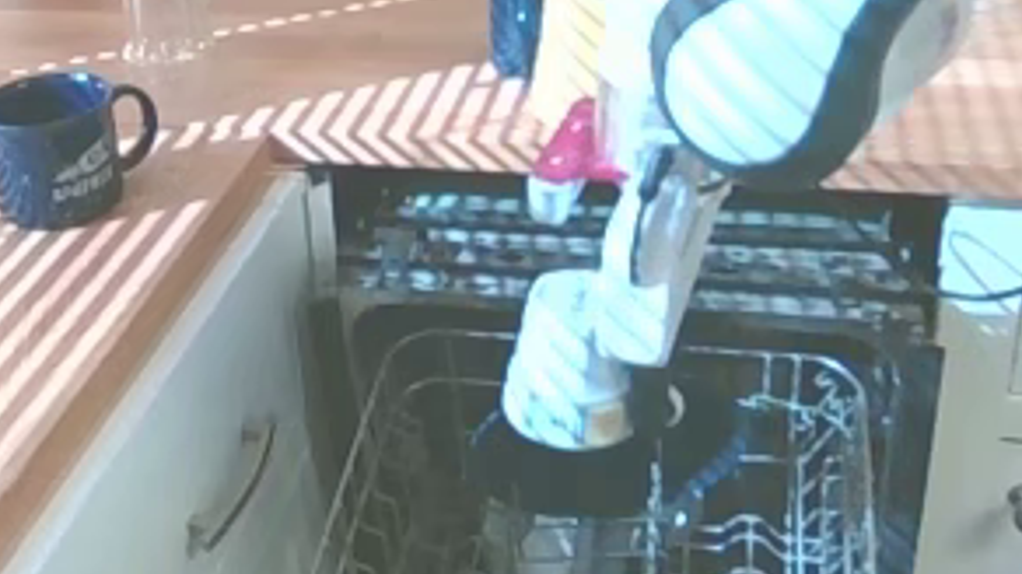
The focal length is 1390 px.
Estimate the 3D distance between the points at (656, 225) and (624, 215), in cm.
1.7
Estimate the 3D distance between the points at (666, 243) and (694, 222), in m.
0.082
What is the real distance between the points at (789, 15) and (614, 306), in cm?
19.9
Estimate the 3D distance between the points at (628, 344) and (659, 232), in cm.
6.1
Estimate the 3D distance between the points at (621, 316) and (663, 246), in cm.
4.3
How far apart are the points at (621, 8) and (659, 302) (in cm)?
14.7
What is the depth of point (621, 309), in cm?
69.1
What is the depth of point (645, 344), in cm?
69.1
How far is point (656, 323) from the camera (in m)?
0.686
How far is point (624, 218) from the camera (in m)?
0.691
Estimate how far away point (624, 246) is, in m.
0.684
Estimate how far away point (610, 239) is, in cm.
68.7
